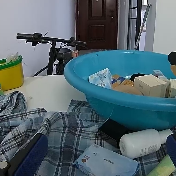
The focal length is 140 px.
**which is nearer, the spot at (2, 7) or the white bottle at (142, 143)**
The white bottle at (142, 143)

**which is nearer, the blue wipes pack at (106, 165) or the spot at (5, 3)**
The blue wipes pack at (106, 165)

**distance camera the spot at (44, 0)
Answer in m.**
Approximately 1.446m

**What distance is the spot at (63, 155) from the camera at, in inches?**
Approximately 8.0in

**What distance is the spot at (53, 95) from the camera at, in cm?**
Approximately 39.4cm

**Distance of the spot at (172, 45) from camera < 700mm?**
No

